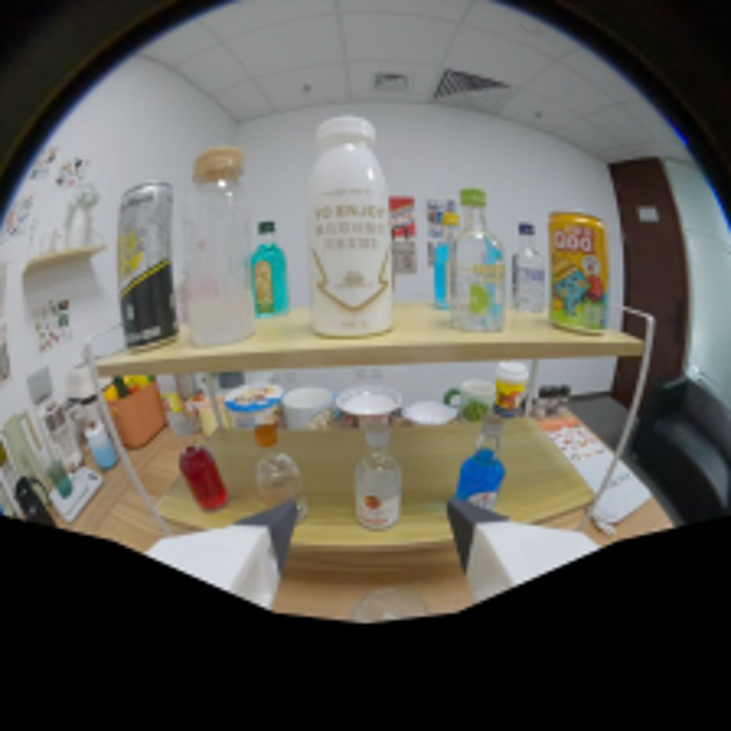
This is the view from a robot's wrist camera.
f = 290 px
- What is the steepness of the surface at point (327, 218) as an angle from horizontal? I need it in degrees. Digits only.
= 88
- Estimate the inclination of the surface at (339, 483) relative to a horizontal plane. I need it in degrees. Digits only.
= 0
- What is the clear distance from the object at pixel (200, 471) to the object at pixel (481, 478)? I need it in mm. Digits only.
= 216
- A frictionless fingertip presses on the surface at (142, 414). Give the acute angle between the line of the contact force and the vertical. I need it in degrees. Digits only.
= 82
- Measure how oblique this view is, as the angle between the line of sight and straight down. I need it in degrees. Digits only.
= 70
